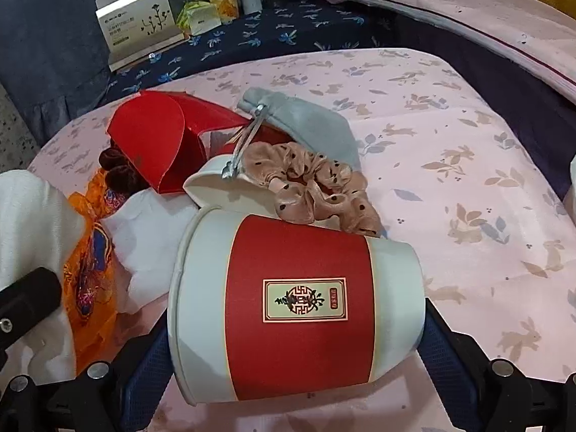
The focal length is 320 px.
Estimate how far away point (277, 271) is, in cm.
10.4
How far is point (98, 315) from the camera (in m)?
0.148
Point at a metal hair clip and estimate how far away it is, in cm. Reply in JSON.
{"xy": [238, 154], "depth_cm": 15.5}
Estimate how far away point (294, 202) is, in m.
0.148
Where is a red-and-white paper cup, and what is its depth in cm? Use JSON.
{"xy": [299, 297], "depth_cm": 10.0}
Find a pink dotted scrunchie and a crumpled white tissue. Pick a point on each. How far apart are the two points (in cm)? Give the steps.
Pink dotted scrunchie: pixel (319, 185), depth: about 17.1 cm
Crumpled white tissue: pixel (152, 236), depth: about 18.4 cm
Offset in the image plane: about 10.9 cm
Depth offset = 18.4 - 17.1 = 1.3 cm
Distance = sqrt(offset in the image plane^2 + depth offset^2) = sqrt(10.9^2 + 1.3^2) = 11.0 cm
